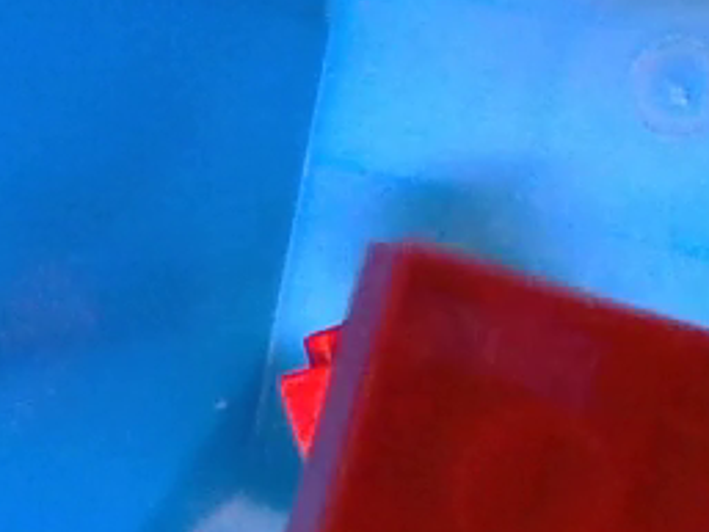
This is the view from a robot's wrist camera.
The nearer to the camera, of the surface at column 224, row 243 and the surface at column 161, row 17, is the surface at column 161, row 17.
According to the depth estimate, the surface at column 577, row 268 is 182 mm from the camera.
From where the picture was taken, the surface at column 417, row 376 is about 83 mm away.
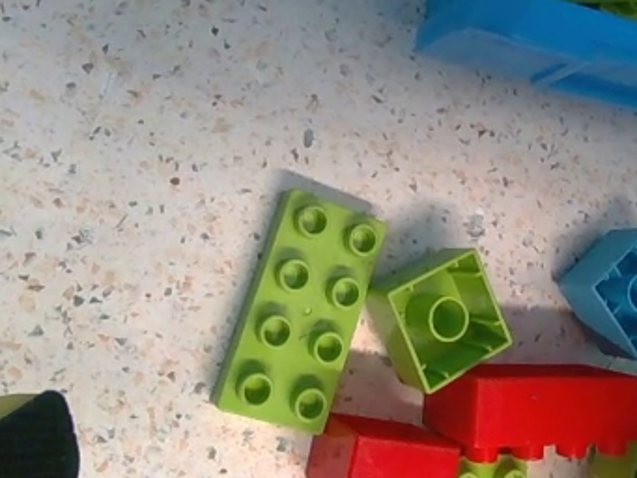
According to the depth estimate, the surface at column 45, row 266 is 199 mm from the camera.
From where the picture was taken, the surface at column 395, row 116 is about 231 mm away.
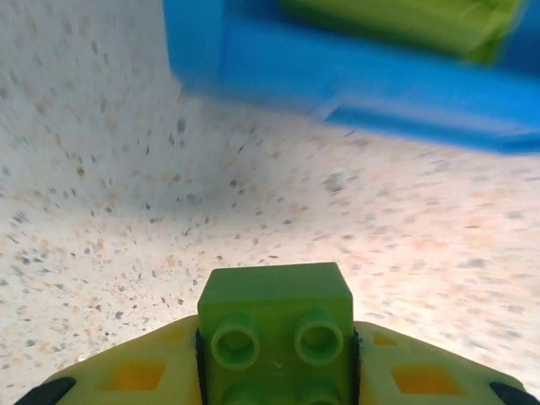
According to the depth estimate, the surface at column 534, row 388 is 165 mm from the camera.
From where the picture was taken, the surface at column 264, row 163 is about 146 mm away.
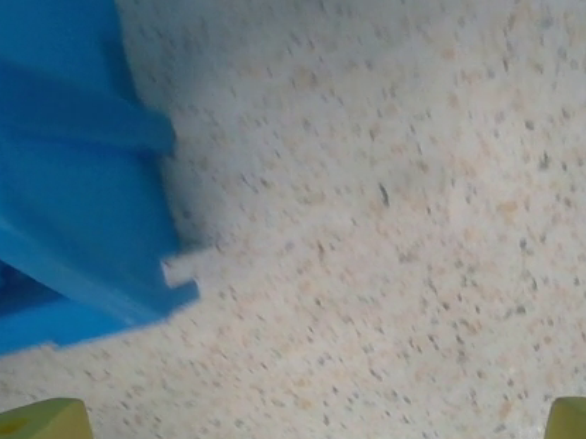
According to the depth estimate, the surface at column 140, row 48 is 227 mm from the camera.
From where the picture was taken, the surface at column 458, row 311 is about 208 mm away.
